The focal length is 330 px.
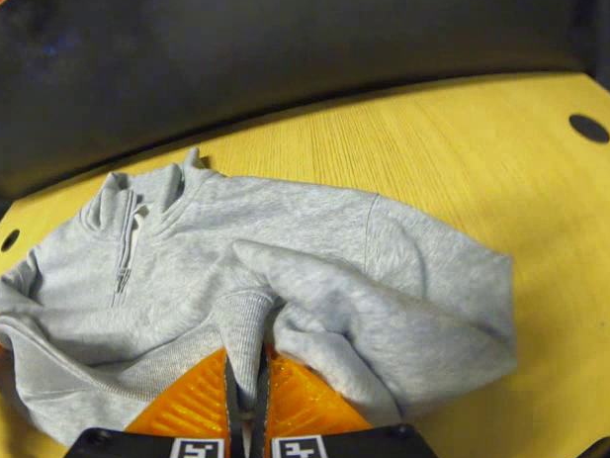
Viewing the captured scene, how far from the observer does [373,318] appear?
0.147 m

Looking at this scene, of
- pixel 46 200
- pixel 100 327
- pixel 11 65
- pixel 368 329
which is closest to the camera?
pixel 368 329

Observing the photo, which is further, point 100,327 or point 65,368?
point 100,327

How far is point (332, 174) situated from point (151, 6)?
27.6cm

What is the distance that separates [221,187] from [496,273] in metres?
0.225

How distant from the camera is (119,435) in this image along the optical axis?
0.057 meters

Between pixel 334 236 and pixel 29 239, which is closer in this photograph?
pixel 334 236

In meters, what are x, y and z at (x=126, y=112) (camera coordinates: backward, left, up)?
(-0.324, 0.218, 0.167)

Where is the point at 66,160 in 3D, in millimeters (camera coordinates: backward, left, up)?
(-368, 354, 116)

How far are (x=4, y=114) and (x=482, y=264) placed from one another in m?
0.587

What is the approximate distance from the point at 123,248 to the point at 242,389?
0.206m

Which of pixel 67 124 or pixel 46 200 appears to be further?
pixel 46 200

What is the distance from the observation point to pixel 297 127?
0.327 m

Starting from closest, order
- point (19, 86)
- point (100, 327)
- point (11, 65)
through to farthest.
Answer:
1. point (100, 327)
2. point (11, 65)
3. point (19, 86)

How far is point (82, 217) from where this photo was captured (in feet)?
0.901

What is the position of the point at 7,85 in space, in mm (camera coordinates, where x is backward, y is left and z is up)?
(-239, 392, 223)

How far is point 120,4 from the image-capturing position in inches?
8.28

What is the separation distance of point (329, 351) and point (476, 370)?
80 millimetres

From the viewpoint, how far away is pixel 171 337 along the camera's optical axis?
0.182 metres

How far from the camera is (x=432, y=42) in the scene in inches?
10.91

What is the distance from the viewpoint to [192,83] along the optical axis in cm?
30.7

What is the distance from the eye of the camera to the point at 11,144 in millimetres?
316

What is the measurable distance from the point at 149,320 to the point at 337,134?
0.253m
